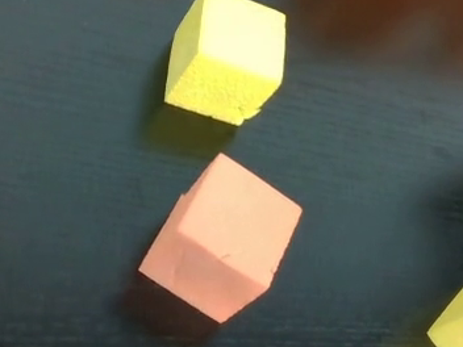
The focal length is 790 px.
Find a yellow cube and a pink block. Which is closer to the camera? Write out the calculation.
Yellow cube: at (228, 47), depth ≈ 30.7 cm
Pink block: at (220, 246), depth ≈ 26.0 cm
Comparison: 26.0 < 30.7
Closer: pink block
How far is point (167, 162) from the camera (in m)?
0.315
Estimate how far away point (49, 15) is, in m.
0.322
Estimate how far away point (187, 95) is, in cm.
32.3
